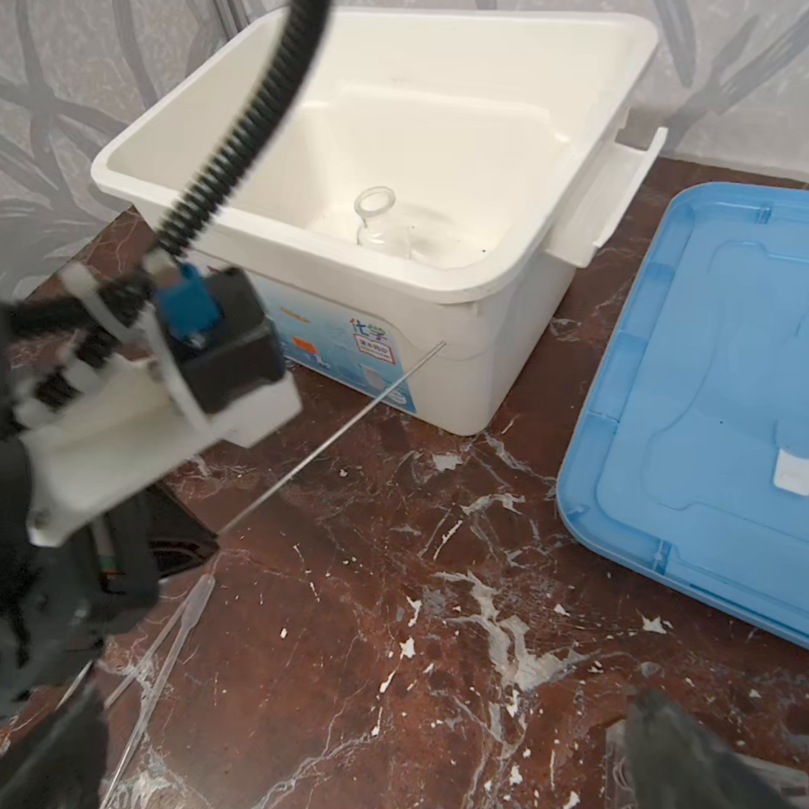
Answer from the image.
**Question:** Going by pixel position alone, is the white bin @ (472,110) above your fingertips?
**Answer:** Yes.

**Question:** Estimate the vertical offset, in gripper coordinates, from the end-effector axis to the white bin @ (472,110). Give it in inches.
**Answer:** Move the gripper 4.2 in up.

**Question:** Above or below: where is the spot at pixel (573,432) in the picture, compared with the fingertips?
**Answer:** The spot at pixel (573,432) appears above the fingertips in the picture.

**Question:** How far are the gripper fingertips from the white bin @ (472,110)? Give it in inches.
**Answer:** Looks like 16.7 in.

